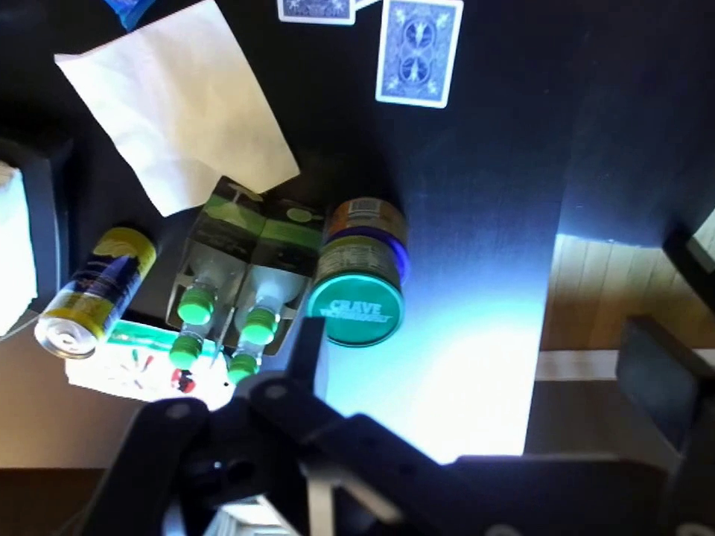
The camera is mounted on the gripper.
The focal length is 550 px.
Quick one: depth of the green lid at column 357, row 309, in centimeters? 46.7 cm.
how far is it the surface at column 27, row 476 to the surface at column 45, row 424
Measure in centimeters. 62.1 cm.
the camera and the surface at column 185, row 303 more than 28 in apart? Nope.
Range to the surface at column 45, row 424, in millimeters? 829 mm.
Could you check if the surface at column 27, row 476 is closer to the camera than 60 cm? Nope.
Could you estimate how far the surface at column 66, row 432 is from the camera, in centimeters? 83.9 cm.
